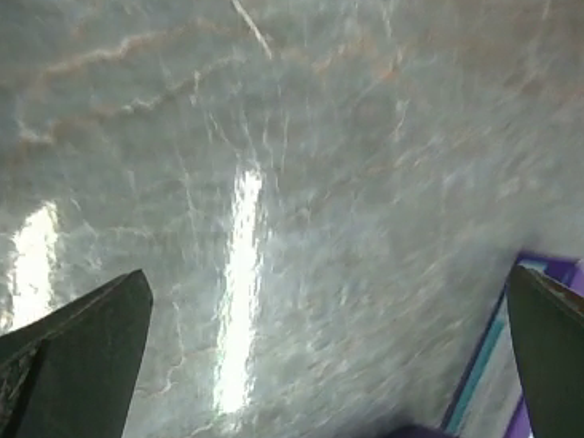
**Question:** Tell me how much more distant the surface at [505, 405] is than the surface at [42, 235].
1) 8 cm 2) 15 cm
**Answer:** 2) 15 cm

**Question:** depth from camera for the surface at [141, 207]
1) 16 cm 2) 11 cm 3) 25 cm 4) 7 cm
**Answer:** 3) 25 cm

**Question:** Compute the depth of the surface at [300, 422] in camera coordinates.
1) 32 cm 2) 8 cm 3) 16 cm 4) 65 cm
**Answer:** 1) 32 cm

